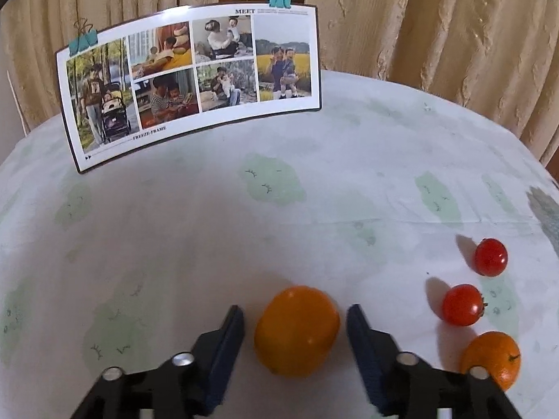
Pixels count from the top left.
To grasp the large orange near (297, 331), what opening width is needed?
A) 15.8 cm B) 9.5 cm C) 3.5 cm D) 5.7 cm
C) 3.5 cm

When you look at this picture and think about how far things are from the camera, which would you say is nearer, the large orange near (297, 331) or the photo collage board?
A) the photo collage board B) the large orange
B) the large orange

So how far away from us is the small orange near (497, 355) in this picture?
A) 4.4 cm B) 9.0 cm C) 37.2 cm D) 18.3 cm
B) 9.0 cm

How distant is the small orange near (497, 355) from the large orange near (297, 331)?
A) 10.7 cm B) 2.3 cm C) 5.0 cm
A) 10.7 cm

